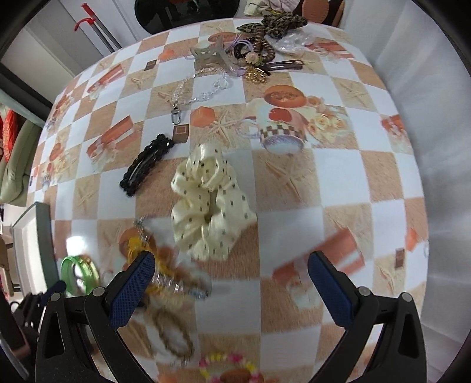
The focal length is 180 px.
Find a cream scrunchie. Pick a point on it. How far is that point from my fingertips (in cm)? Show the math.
Where the fingertips would meet: at (232, 251), depth ≈ 12.9 cm
Cream scrunchie: at (203, 233), depth ≈ 15.1 cm
Ahead = object depth − fingertip depth = 15.1 − 12.9 = 2.2 cm
Right of the fingertips ≈ -2.4 cm
Down from the fingertips ≈ -0.9 cm
Total distance = √(ahead² + right² + down²) = √(2.2² + (-2.4)² + (-0.9)²) = 3.4 cm
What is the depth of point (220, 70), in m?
0.20
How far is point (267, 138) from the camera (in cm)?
18.3
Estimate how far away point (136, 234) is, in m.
0.18
